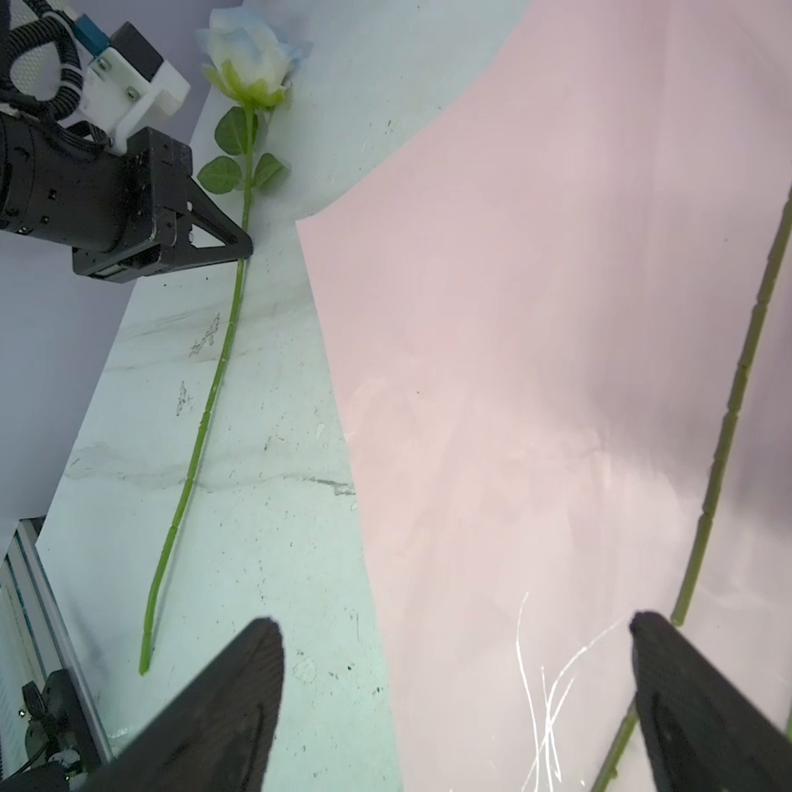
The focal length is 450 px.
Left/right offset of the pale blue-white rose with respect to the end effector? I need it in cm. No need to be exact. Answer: From here, 15 centimeters left.
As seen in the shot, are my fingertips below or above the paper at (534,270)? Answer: In the shot, the fingertips are below the paper at (534,270).
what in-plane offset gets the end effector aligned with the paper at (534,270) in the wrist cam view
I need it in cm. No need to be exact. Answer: Approximately 5 centimeters right and 3 centimeters up.
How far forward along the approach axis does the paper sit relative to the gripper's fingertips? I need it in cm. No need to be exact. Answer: It's 16 centimeters.
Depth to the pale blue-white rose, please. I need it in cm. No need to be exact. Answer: Roughly 35 centimeters from the viewpoint.
